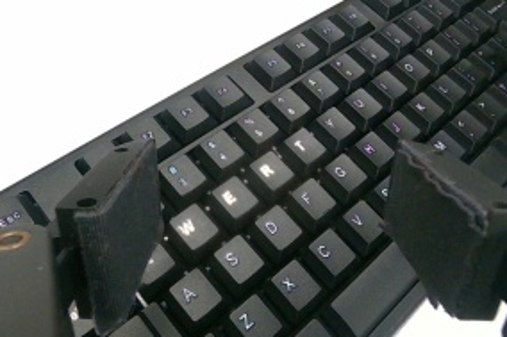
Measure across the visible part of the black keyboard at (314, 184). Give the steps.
Real span ~ 13.1 cm
Edges: (242, 57), (396, 328)
Apparent span = sqrt((396 - 242)**2 + (328 - 57)**2) = 312 px
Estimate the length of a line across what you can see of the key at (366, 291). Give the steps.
Real span ~ 1.5 cm
Edges: (354, 280), (386, 311)
Apparent span = sqrt((386 - 354)**2 + (311 - 280)**2) = 45 px
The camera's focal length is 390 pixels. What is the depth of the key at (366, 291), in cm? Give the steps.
Depth = focal length * real span / apparent span = 390 * 1.5 / 45 = 13.0 cm
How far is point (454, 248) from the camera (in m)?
0.080
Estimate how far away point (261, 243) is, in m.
0.139
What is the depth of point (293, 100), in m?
0.166
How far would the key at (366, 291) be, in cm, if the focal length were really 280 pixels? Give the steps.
Depth = focal length * real span / apparent span = 280 * 1.5 / 45 = 9.3 cm
